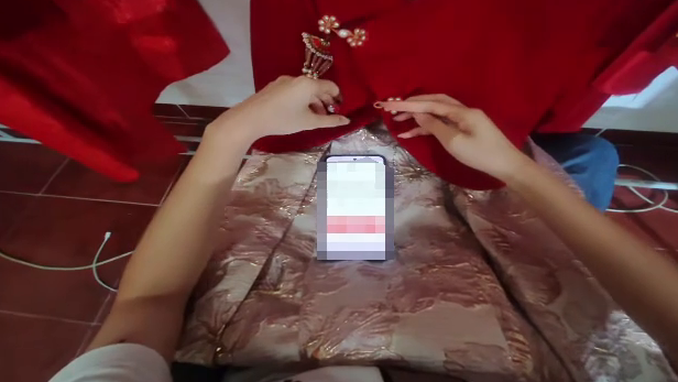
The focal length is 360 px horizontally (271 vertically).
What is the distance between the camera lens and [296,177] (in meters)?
0.45

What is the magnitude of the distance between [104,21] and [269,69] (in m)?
0.38

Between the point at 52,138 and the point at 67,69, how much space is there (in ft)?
0.51

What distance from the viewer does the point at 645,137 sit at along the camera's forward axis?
1103mm

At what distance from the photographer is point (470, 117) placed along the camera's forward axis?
305 millimetres

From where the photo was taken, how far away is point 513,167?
304 mm

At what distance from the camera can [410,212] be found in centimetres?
43.1

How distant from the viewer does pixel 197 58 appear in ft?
2.60

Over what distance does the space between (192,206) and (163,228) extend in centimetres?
3.4

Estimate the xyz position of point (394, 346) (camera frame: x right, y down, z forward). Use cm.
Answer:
(3.9, 14.4, 27.5)

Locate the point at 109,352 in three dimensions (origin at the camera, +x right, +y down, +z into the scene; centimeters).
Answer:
(-13.8, 12.6, 23.9)

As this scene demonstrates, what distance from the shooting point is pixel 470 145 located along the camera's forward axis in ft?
1.00

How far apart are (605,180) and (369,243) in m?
0.37

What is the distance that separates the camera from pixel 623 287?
11.36 inches

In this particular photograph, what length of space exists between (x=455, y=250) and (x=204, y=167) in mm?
254

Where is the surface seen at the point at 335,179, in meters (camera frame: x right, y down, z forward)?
(-0.006, -0.034, 0.761)

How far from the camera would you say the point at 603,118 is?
99.3 centimetres
